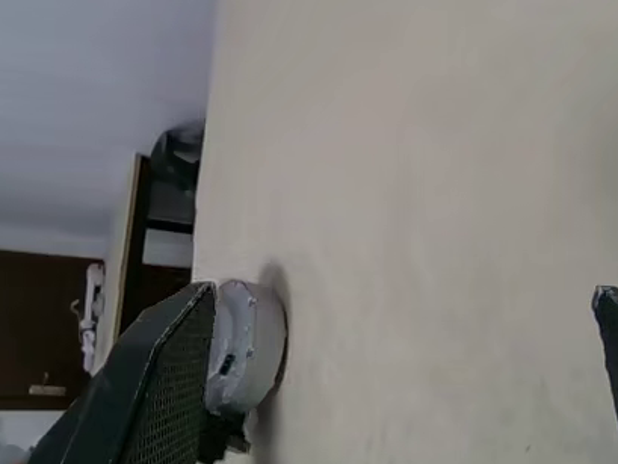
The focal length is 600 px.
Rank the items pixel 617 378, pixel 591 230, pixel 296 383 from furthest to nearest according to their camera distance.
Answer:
pixel 296 383 > pixel 591 230 > pixel 617 378

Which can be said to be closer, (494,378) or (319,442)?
(494,378)

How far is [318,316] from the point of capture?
0.321 meters

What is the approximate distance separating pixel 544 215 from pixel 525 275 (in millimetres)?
19

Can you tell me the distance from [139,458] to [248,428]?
33.0cm

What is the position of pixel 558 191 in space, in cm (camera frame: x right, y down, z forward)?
(7.0, -1.2, 16.4)

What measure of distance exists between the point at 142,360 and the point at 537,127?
14.1 centimetres

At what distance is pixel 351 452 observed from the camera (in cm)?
26.4

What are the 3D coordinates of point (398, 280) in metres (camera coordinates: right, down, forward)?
(0.036, 0.020, 0.241)

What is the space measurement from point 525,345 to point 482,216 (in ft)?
0.148

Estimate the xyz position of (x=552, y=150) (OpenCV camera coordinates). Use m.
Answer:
(0.070, -0.024, 0.167)

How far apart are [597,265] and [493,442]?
65 millimetres

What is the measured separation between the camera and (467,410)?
19.1cm

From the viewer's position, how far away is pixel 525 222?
0.175 meters

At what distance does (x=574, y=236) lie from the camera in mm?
157

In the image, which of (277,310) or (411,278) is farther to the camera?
(277,310)

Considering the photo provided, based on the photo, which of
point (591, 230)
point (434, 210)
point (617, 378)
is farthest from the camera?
point (434, 210)

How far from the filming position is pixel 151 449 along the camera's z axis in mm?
75

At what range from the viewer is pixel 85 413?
2.84 inches

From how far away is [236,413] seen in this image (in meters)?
0.381

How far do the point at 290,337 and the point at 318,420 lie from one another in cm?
6.2

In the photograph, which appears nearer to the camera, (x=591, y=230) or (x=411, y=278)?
(x=591, y=230)

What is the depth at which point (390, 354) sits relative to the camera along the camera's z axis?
241 mm
